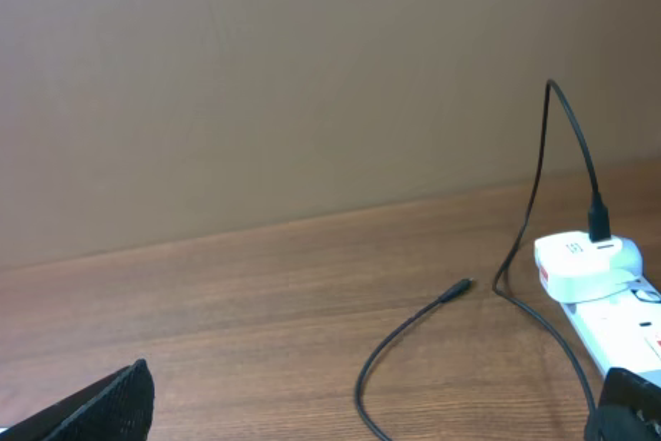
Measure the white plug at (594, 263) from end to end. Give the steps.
True size ≈ 7.1 cm
Edge pixels: (539, 273), (640, 255)
Apparent size = √((640 - 539)² + (273 - 255)²) = 103 px
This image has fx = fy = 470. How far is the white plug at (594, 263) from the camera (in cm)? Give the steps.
Distance = focal length · true size / apparent size = 470 · 7.1 / 103 = 32.4 cm
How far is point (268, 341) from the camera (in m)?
0.42
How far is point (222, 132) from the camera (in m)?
0.61
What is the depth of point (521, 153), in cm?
60.3
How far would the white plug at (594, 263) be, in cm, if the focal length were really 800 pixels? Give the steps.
Distance = focal length · true size / apparent size = 800 · 7.1 / 103 = 55.1 cm
